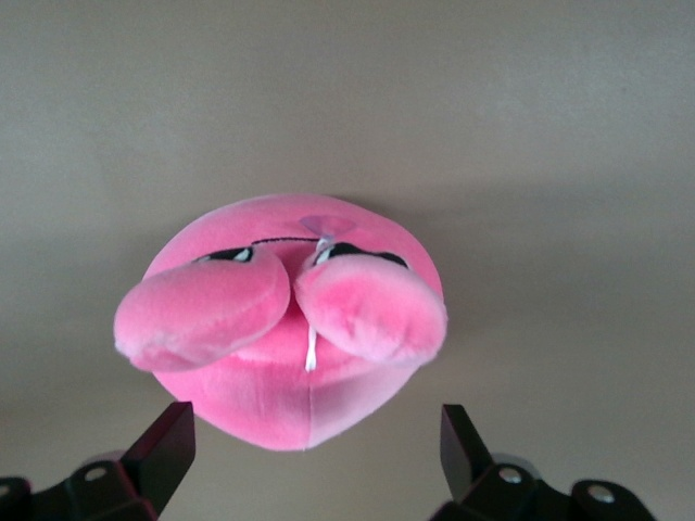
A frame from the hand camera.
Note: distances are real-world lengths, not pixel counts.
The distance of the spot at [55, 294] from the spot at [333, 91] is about 26.3 centimetres.
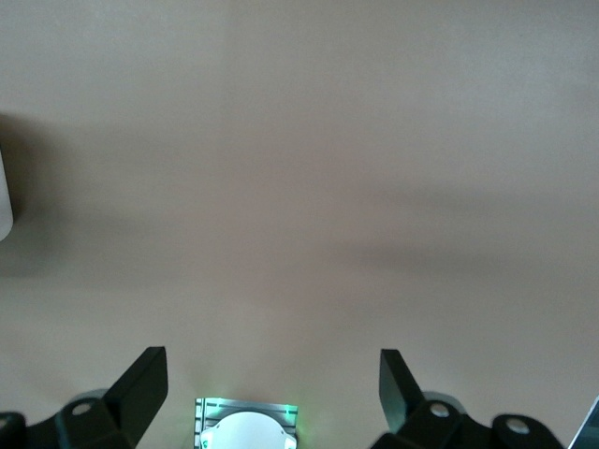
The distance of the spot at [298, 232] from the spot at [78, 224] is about 34.4 centimetres.
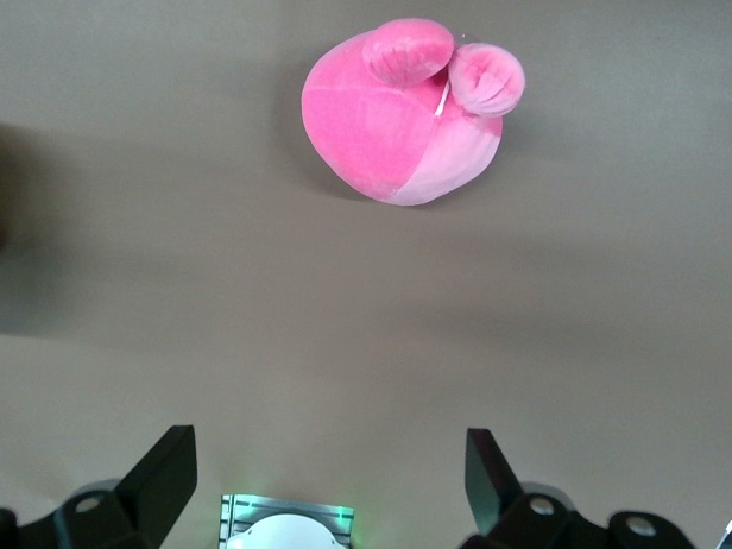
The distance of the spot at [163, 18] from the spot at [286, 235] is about 25.3 centimetres.
